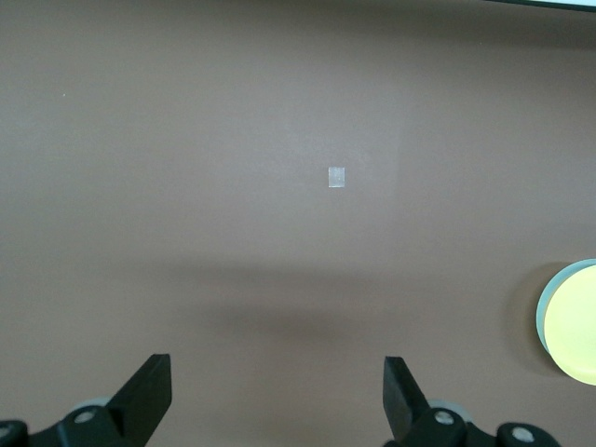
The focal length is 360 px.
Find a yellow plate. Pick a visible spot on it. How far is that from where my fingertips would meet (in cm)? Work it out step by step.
Where the fingertips would meet: at (278, 364), depth ≈ 16.4 cm
Yellow plate: at (577, 325), depth ≈ 55.0 cm
Ahead = object depth − fingertip depth = 55.0 − 16.4 = 38.6 cm
Right of the fingertips ≈ 43.6 cm
Down from the fingertips ≈ 8.8 cm
Total distance = √(ahead² + right² + down²) = √(38.6² + 43.6² + 8.8²) = 58.9 cm
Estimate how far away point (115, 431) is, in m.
0.098
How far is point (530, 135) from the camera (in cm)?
54.2
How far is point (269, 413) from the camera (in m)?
0.569
